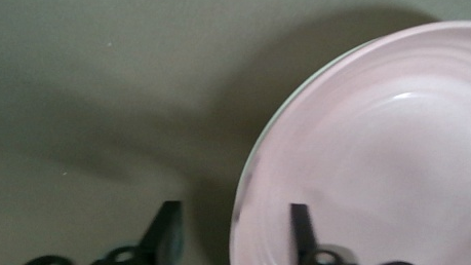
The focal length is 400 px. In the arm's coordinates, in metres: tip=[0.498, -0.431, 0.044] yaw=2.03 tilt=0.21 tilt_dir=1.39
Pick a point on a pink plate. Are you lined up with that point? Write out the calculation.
Pink plate: pixel (431, 150)
Going straight down, the gripper lands at: (232, 225)
Gap right in the picture ~ 0.107 m
Gap up in the picture ~ 0.018 m
Picture right, in the arm's axes = (cos(yaw), sin(yaw)) = (cos(2.03), sin(2.03)) = (-0.443, 0.896)
Picture up, in the arm's axes = (-sin(yaw), cos(yaw)) = (-0.896, -0.443)
Move = gap right * picture right + gap up * picture up = 0.107 * (-0.443, 0.896) + 0.018 * (-0.896, -0.443) = (-0.064, 0.088) m
Target = tip + move = (0.498, -0.431) + (-0.064, 0.088) = (0.434, -0.343) m
Distance to move = sqrt((-0.064)**2 + 0.088**2) = 0.109 m
Lined up (within 0.02 m)? 0.109 >= 0.02, so no
